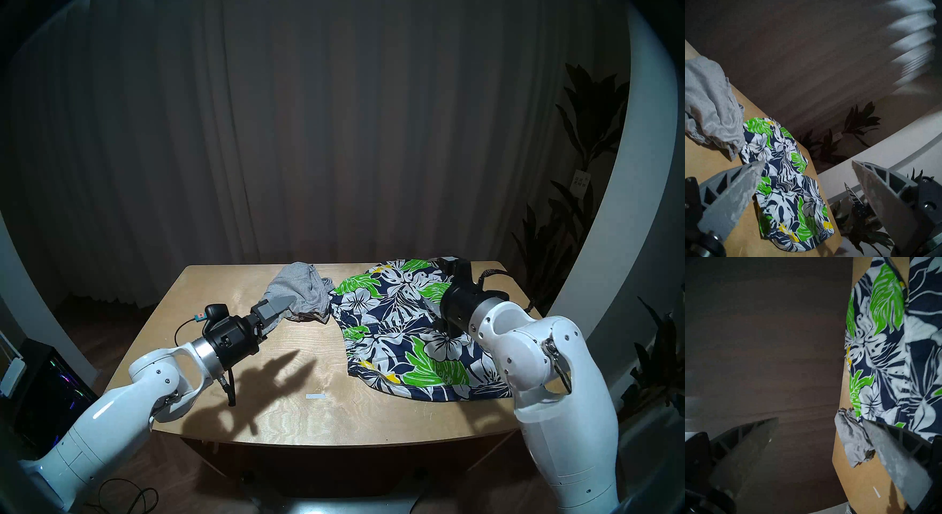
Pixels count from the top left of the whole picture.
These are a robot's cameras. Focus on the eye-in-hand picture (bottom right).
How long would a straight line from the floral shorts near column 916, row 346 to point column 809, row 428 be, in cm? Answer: 129.2
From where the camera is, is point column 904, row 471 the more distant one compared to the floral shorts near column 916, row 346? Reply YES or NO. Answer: NO
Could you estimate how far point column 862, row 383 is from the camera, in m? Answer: 0.382
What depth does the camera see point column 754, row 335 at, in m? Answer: 0.834
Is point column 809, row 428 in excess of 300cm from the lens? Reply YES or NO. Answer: NO
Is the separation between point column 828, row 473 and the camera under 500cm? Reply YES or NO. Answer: YES
